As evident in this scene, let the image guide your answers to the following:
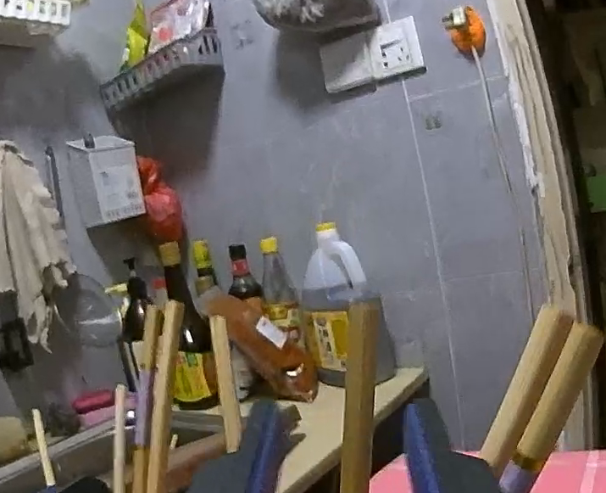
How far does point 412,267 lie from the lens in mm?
807

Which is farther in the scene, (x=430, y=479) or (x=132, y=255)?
(x=132, y=255)

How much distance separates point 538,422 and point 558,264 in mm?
680

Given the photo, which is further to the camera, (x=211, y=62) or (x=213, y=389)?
(x=211, y=62)

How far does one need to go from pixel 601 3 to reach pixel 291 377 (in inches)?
72.45

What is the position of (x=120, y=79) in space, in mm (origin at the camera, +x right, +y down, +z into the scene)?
(-367, -337, 967)

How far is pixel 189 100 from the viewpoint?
102.3 centimetres

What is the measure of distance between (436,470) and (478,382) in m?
0.74

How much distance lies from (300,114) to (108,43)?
0.50m

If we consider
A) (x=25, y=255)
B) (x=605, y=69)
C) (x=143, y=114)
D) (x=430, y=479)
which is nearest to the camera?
(x=430, y=479)

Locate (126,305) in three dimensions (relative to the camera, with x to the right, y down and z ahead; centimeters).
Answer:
(-33.9, 11.0, 95.5)

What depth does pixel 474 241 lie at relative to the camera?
29.53 inches

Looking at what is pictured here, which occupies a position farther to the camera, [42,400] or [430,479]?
[42,400]

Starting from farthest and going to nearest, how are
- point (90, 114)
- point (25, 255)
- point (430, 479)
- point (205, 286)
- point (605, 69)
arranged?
point (605, 69) → point (90, 114) → point (205, 286) → point (25, 255) → point (430, 479)

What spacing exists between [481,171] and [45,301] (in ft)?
2.38

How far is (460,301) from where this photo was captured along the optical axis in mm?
770

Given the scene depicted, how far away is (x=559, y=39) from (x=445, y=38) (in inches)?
52.81

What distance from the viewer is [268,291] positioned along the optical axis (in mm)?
932

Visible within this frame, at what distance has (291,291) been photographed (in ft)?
3.06

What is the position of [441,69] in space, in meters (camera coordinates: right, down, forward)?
(0.206, -0.272, 0.744)

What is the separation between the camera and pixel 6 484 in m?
0.60

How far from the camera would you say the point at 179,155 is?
1.06 meters

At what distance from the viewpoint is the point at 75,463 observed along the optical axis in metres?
0.70
